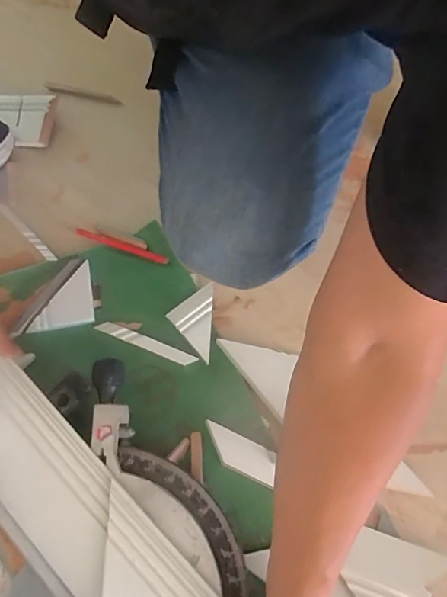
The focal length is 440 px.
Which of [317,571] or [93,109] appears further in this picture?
[93,109]

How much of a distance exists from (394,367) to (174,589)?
12.10 inches

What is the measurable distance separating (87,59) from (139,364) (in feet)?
2.718

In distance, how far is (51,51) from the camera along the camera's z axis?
3.375ft

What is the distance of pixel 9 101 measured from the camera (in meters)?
0.758

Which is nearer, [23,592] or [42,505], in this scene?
[23,592]

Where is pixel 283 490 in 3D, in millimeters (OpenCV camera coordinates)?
(49, 159, 358)

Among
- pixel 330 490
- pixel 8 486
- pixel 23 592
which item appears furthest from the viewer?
pixel 8 486

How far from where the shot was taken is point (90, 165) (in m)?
0.744

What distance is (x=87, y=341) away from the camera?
1.996 feet

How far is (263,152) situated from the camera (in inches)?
13.93

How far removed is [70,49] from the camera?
41.25 inches

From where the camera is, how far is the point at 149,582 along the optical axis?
1.358 feet

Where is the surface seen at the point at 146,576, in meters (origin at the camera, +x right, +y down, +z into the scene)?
(-0.076, 0.274, 0.416)

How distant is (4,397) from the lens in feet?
1.537

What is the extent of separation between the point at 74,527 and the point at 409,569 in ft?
1.244

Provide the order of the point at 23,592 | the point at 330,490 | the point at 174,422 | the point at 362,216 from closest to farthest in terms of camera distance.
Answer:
the point at 362,216 → the point at 330,490 → the point at 23,592 → the point at 174,422

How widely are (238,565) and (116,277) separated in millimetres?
407

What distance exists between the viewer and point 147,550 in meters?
0.429

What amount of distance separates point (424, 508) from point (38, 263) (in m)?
0.629

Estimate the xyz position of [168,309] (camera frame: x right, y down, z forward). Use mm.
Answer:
(-80, 16, 634)

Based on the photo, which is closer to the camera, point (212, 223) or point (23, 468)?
point (212, 223)

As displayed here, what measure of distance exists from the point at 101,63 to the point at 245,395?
2.982 feet
